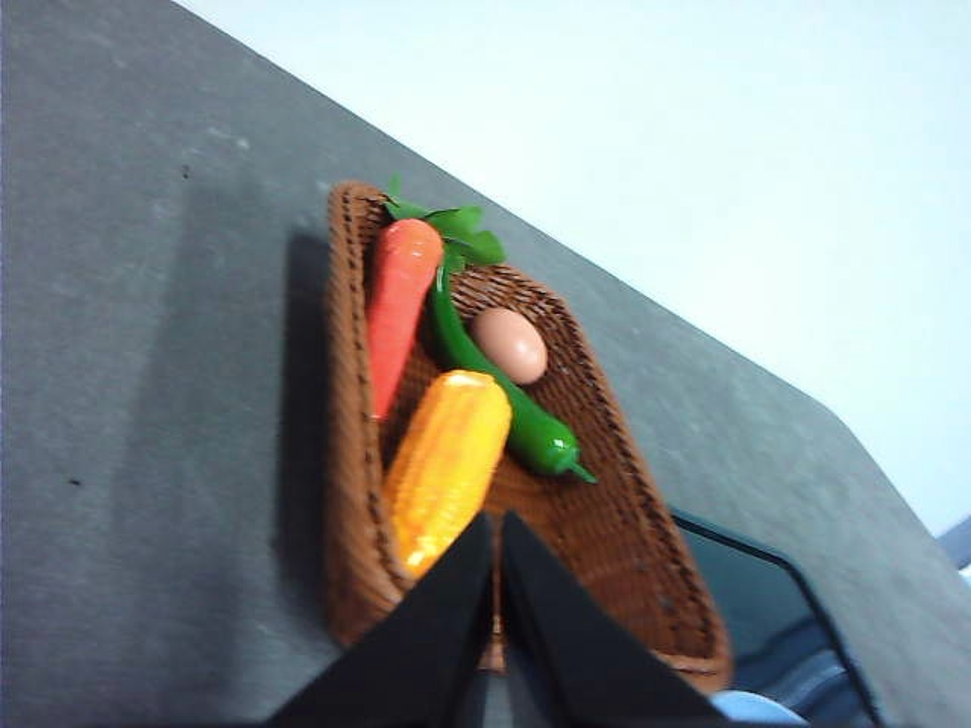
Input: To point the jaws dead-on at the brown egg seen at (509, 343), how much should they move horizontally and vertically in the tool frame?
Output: Shift 7mm right and 71mm down.
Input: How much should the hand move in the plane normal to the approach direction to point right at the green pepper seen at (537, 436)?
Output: It's 22mm right and 103mm down.
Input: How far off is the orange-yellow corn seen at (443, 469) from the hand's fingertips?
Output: I'd put it at 161mm.
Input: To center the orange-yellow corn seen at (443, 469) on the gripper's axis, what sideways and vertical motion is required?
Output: Move 23mm left and 68mm down.
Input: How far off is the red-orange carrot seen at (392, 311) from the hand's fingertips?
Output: I'd put it at 253mm.
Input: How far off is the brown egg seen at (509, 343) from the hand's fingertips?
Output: I'd put it at 323mm.
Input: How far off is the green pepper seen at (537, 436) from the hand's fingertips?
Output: I'd put it at 268mm.
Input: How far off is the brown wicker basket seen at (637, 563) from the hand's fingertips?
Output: I'd put it at 251mm.
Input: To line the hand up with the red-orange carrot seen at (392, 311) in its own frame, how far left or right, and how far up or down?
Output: Move 56mm left and 30mm down.
